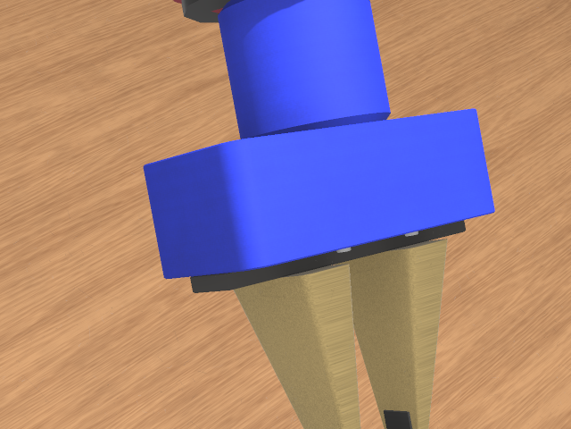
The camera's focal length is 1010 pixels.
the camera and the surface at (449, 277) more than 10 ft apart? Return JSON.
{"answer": false}
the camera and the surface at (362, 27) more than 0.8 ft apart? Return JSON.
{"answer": true}
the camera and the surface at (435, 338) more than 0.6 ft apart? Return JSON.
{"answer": true}
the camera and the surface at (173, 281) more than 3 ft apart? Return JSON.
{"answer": true}
